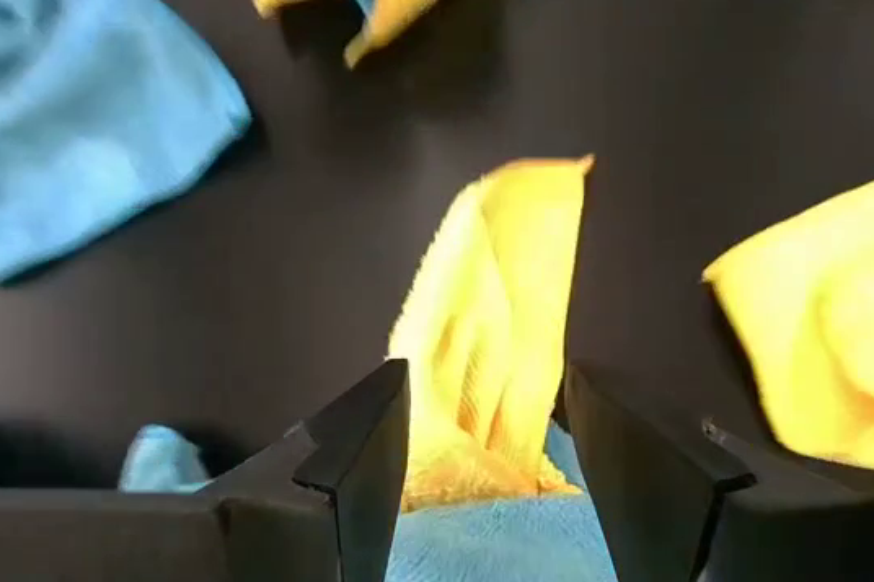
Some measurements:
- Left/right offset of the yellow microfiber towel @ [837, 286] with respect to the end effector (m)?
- right 0.127 metres
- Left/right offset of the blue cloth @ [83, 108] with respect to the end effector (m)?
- left 0.188 metres
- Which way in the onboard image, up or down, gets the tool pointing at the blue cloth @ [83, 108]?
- up
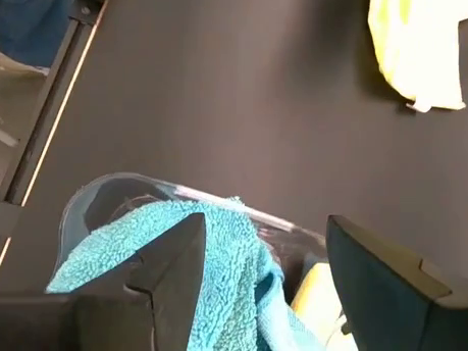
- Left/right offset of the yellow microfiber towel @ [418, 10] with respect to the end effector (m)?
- right 0.168 metres
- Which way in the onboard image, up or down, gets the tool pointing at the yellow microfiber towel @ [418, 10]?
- up
